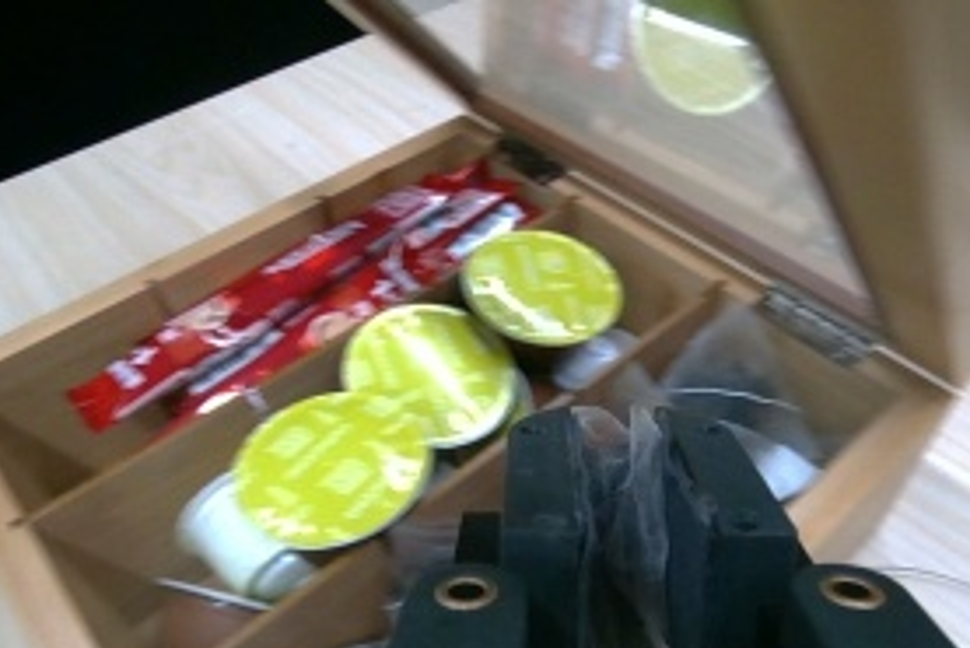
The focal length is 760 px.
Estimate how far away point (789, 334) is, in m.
0.240
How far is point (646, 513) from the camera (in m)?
0.088
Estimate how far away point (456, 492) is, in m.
0.208
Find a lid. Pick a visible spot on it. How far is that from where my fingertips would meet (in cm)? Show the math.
Where the fingertips would meet: pixel (605, 464), depth: about 11.2 cm
Lid: pixel (330, 464), depth: about 20.2 cm
Ahead = object depth - fingertip depth = 20.2 - 11.2 = 9.0 cm
Right of the fingertips: about -6.6 cm
Down from the fingertips: about 0.5 cm
Total distance = sqrt(ahead^2 + right^2 + down^2) = sqrt(9.0^2 + (-6.6)^2 + 0.5^2) = 11.2 cm
